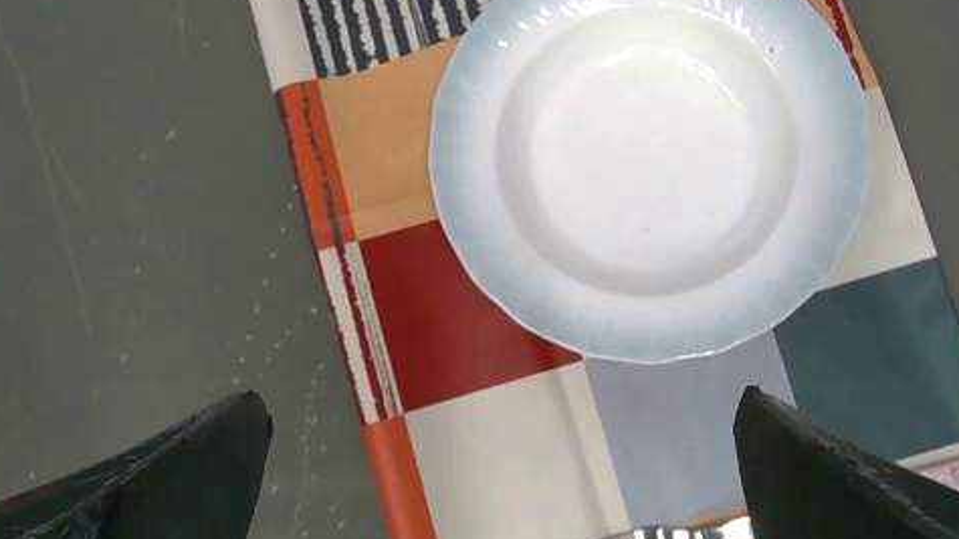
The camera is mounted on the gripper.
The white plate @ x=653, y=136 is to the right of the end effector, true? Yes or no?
Yes
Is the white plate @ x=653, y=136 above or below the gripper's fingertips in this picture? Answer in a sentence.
In the picture, the white plate @ x=653, y=136 is above the gripper's fingertips.
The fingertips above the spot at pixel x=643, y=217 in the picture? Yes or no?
No.
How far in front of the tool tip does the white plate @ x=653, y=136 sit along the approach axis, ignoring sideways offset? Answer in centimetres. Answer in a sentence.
In the pointing direction, the distance still to close between the jaws and the white plate @ x=653, y=136 is 23.9 centimetres.
